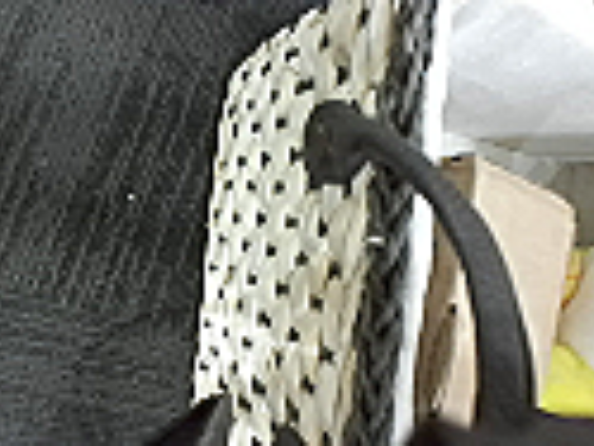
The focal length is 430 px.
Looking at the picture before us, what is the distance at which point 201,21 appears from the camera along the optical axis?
0.27 meters

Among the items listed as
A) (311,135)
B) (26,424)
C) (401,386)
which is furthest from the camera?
(26,424)

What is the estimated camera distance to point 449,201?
0.340 ft

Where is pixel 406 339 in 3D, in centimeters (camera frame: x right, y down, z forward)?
(3.4, 3.7, 13.4)

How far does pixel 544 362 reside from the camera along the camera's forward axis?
0.20m

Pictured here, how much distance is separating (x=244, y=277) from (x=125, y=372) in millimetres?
101

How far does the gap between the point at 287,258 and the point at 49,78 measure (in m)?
0.17

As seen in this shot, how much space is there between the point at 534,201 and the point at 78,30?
254 mm

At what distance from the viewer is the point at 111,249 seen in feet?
0.81

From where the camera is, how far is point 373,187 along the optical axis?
0.467 ft

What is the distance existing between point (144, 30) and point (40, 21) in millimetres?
55

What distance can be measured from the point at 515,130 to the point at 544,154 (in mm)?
74

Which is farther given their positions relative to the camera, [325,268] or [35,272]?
[35,272]

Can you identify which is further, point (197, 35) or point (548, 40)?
point (197, 35)

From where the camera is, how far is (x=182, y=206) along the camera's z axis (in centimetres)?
26.8

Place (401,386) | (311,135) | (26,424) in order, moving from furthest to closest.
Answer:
(26,424) > (311,135) > (401,386)

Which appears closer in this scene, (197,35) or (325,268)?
(325,268)

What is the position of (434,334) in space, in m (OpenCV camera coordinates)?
(0.055, 0.045, 0.171)

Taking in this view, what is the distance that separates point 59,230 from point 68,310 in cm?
4.6

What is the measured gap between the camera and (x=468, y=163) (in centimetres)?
17.8

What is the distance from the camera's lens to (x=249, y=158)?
22.7 cm

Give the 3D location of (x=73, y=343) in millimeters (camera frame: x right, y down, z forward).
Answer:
(-127, 69, 236)

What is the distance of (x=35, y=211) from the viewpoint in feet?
0.74
